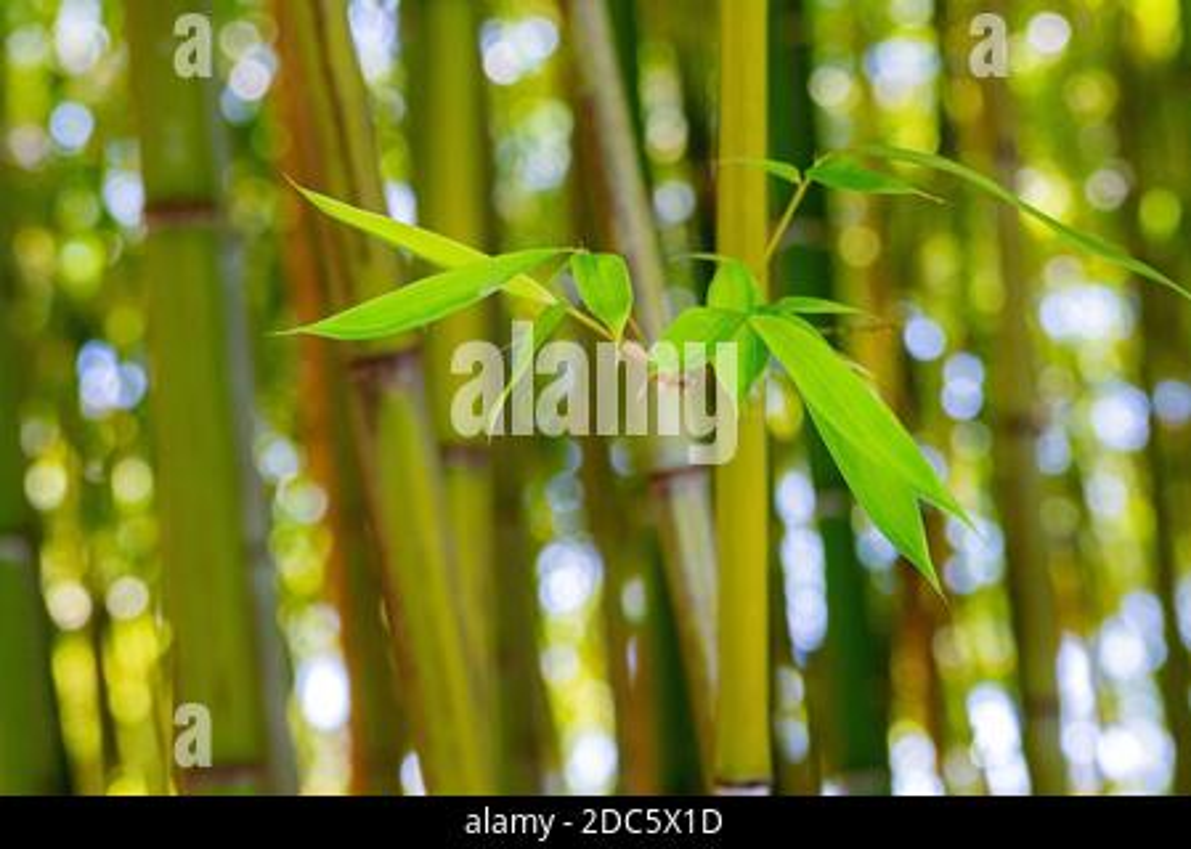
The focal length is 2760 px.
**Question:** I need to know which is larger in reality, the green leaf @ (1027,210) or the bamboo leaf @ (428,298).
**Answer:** In reality, between the green leaf @ (1027,210) and the bamboo leaf @ (428,298), the bigger object is the green leaf.

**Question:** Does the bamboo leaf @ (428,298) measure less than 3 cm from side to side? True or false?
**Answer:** true

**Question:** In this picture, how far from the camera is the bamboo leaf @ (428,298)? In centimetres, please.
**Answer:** Relative to the camera, the bamboo leaf @ (428,298) sits at a depth of 95.1 cm.

